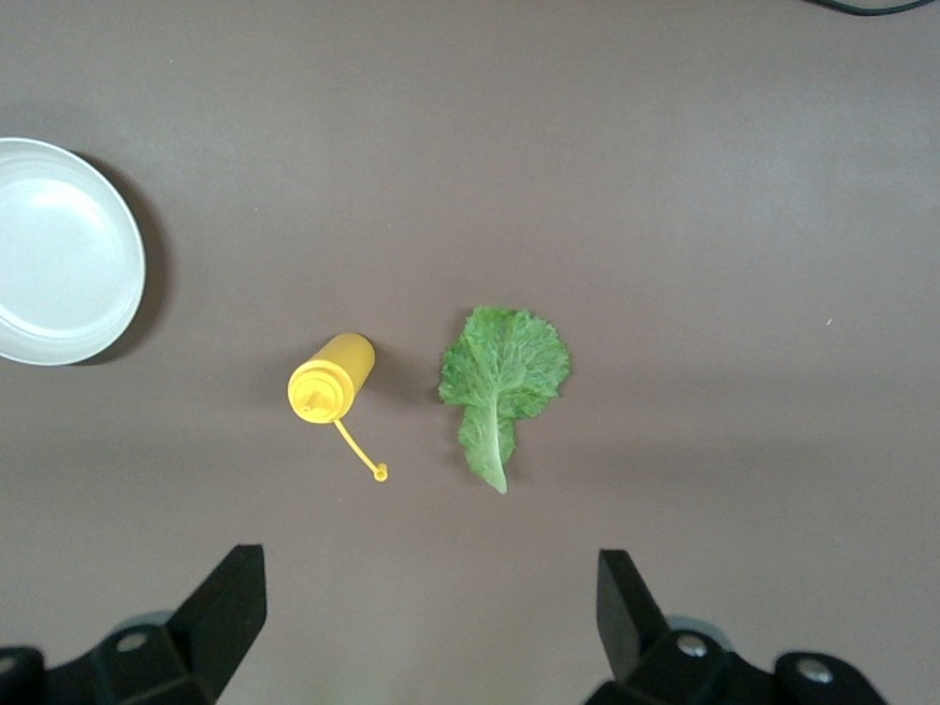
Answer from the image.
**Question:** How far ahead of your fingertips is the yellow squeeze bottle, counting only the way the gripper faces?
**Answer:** 239 mm.

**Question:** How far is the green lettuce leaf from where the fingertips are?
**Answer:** 374 mm.

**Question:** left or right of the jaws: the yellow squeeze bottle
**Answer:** Left.

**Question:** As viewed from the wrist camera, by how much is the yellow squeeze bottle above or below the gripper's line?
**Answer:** 11 mm up.

